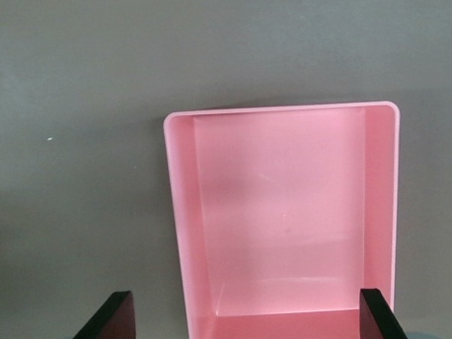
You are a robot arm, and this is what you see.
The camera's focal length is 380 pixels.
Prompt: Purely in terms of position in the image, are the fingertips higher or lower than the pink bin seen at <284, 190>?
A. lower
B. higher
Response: A

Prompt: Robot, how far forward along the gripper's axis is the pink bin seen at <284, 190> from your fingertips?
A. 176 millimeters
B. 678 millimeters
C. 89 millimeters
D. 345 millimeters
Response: D

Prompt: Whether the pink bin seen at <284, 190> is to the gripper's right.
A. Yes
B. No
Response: A

